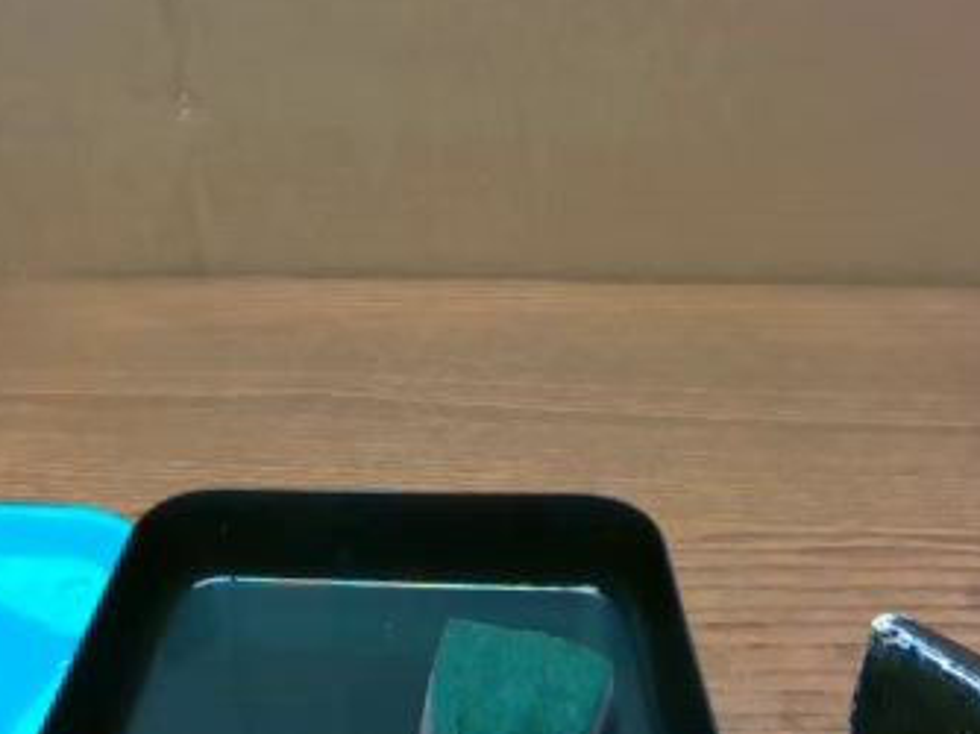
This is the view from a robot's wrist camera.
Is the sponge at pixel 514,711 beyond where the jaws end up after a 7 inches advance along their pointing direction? No.
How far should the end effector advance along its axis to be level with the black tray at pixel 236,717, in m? 0.154 meters.
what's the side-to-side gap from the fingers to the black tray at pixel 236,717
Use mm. Left by 52 millimeters.
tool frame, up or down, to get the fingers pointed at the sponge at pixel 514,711 Down.
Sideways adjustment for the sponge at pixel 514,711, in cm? Right by 3.4 centimeters.
